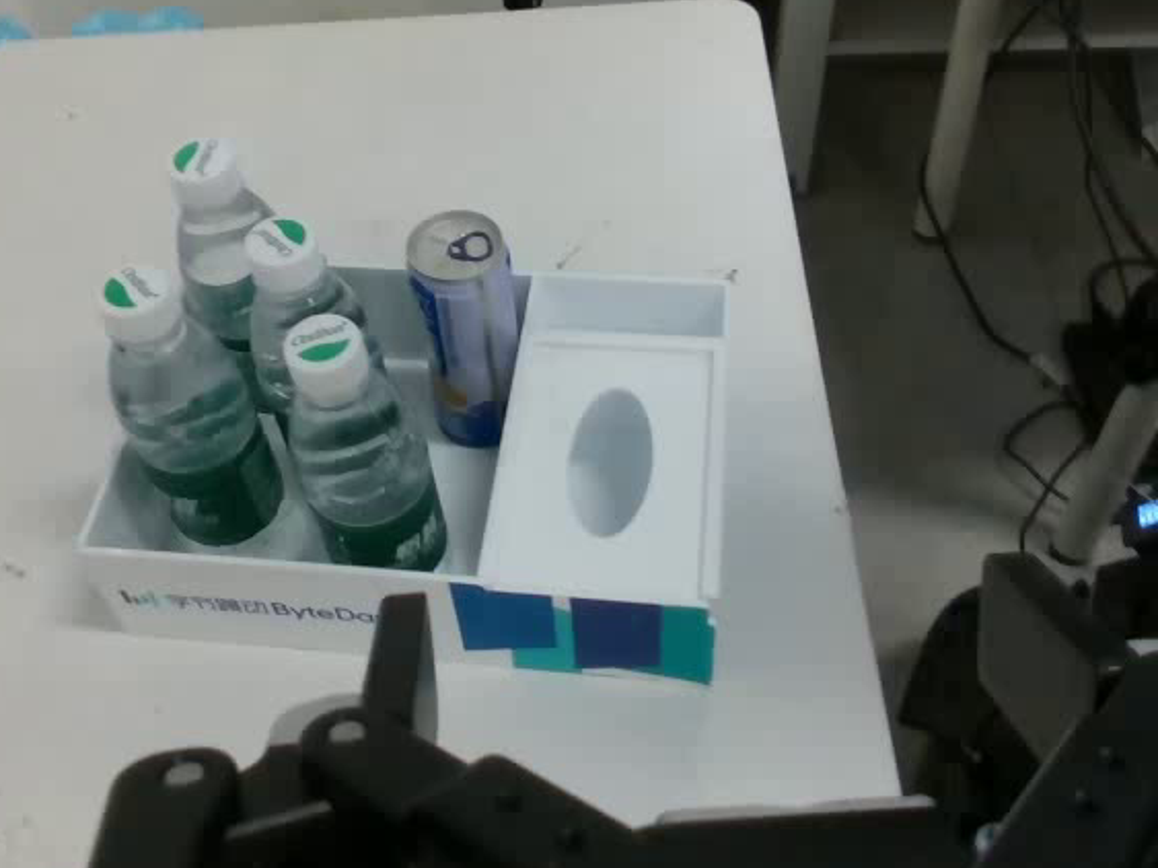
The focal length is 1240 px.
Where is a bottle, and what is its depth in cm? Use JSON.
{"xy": [360, 457], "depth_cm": 52.3}
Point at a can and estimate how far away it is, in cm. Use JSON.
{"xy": [461, 276], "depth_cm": 59.1}
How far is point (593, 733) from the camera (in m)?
0.592
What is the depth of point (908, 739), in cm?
120.4
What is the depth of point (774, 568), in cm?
63.9
